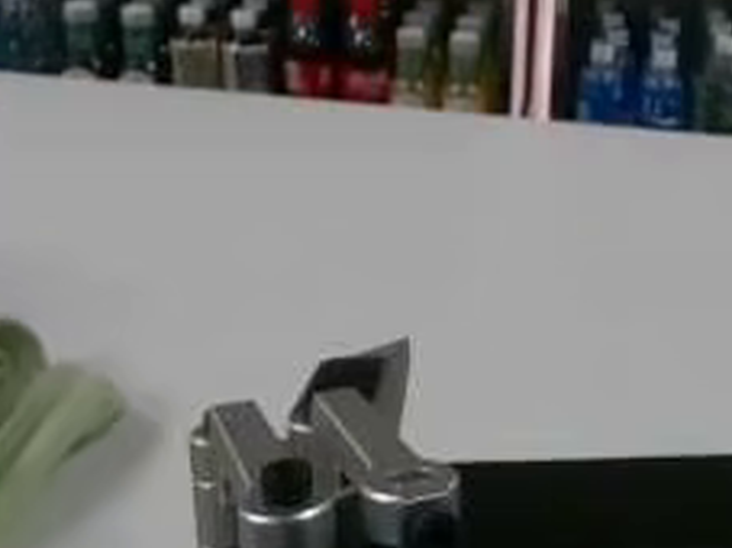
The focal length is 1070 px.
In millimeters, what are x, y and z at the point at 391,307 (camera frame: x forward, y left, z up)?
(426, -12, -13)

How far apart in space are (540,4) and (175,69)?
51.5 centimetres

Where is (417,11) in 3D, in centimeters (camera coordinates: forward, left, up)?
(149.7, -7.3, 36.4)

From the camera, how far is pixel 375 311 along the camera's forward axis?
42.5cm

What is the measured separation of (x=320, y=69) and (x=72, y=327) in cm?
106.9

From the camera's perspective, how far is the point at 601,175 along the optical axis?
1.715ft

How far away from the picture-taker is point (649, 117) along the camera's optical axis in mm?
1365

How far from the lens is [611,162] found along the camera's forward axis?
535mm

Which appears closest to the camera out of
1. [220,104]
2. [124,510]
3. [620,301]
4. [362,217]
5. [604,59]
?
[124,510]

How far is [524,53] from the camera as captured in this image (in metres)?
1.268

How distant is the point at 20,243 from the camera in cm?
48.0

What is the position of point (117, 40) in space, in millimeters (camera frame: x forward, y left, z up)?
(1542, 320, 316)

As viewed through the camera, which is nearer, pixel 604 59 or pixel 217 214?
pixel 217 214

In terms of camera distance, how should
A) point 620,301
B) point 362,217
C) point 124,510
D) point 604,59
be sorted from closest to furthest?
point 124,510 < point 620,301 < point 362,217 < point 604,59

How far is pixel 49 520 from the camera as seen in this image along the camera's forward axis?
33.7cm

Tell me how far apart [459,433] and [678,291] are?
126 millimetres

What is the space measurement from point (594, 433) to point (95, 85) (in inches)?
15.18

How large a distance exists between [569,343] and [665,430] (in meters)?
0.059

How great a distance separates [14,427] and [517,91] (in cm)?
100.9

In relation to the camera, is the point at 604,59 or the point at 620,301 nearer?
the point at 620,301

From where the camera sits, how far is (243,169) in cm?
53.7

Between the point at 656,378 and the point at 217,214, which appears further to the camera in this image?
the point at 217,214

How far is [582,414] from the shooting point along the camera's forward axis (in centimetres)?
36.2
